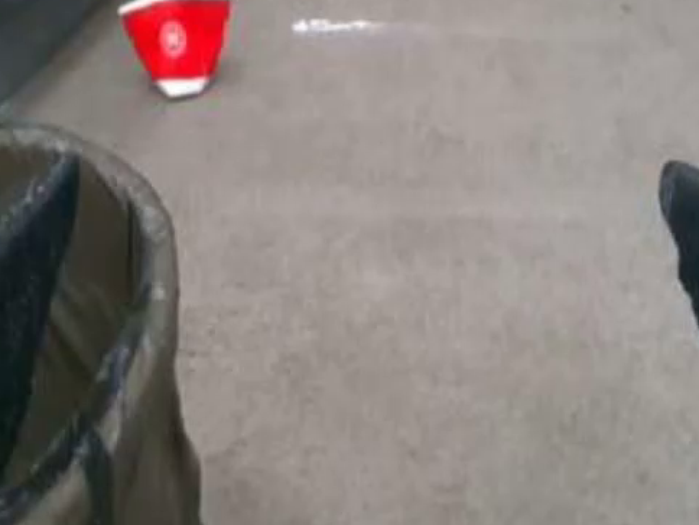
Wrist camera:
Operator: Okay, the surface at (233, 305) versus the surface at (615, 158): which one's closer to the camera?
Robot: The surface at (233, 305)
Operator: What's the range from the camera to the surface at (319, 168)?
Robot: 82.4 centimetres
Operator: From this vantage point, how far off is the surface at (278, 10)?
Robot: 116.9 centimetres
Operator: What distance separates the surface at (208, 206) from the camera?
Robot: 78.1 centimetres
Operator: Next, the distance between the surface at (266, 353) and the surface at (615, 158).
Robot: 44.0 centimetres
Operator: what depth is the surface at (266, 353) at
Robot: 61.7 centimetres
